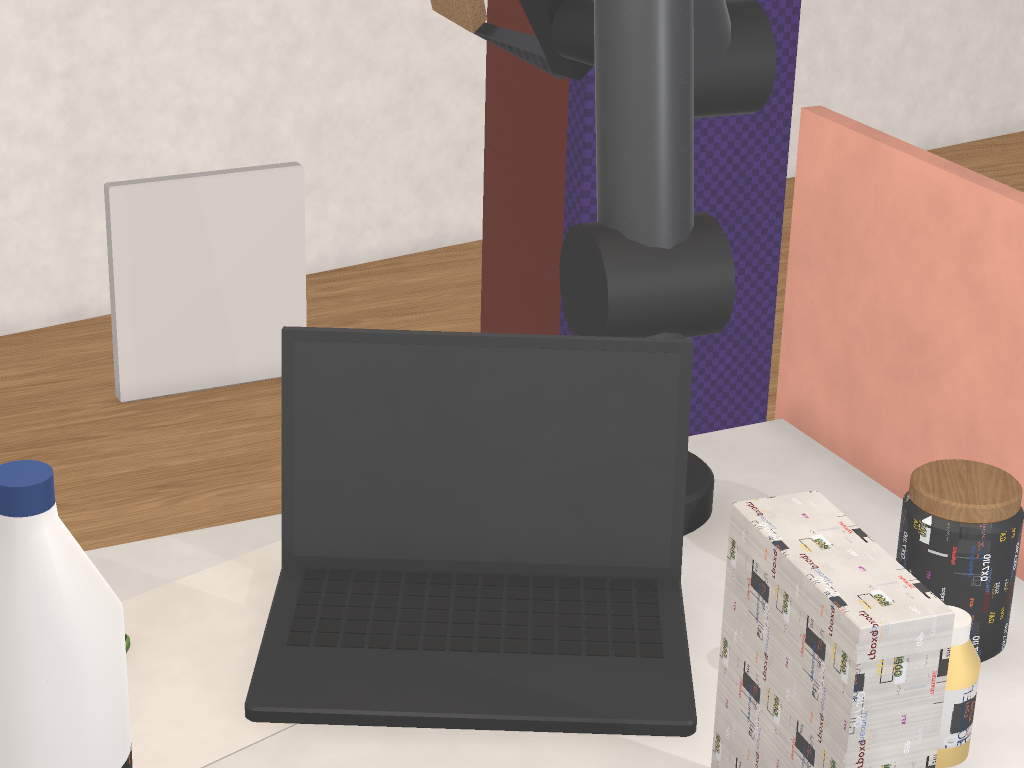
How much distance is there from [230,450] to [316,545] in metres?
2.32

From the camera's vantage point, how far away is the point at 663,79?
1468 mm

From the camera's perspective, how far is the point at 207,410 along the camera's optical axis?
3.94 metres

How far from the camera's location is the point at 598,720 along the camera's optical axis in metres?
1.30

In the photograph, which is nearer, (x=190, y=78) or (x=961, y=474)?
(x=961, y=474)

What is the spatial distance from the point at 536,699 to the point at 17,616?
474 mm

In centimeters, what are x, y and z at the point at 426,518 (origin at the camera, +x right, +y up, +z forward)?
(-6.4, -10.0, 147.7)

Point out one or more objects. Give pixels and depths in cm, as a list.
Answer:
- jar (965, 542): 136.0 cm

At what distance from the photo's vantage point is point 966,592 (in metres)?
1.38

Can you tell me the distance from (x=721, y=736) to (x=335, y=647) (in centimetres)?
30.8

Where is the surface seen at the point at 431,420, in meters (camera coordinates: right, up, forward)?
(-0.059, -0.027, 1.458)

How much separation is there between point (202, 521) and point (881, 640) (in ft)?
8.46

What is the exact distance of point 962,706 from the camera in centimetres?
127.0

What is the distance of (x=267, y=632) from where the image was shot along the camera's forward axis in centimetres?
139.7

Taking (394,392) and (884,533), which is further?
(884,533)

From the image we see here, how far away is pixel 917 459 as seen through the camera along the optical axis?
5.322 ft

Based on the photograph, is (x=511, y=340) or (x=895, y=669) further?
(x=511, y=340)

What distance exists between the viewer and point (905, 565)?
4.584 ft
